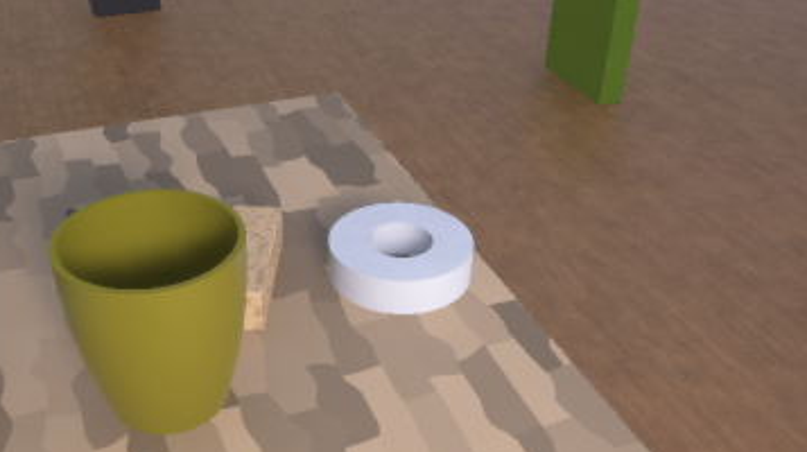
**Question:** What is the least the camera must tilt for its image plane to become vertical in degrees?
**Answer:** 32°.

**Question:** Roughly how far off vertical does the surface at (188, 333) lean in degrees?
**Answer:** 4°.

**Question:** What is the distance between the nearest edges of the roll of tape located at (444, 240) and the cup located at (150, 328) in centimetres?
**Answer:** 7cm.

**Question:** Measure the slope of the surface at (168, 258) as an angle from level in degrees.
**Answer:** 84°.

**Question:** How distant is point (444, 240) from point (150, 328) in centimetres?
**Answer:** 18cm.

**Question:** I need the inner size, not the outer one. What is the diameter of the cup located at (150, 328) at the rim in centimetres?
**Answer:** 7cm.

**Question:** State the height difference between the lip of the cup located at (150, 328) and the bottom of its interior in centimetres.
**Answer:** 8cm.

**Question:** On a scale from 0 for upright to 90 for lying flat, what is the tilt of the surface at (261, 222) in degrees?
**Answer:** 90°.

